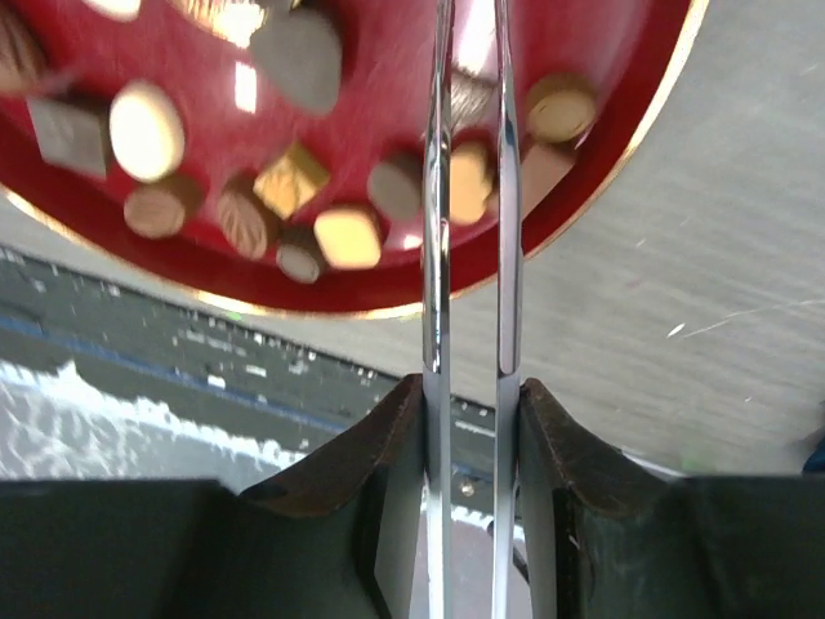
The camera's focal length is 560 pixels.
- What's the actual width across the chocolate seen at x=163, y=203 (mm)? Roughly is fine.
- 22 mm
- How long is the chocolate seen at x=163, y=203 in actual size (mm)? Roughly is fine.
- 36 mm
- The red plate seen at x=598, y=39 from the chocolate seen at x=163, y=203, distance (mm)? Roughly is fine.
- 190 mm
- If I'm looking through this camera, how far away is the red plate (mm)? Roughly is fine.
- 185 mm
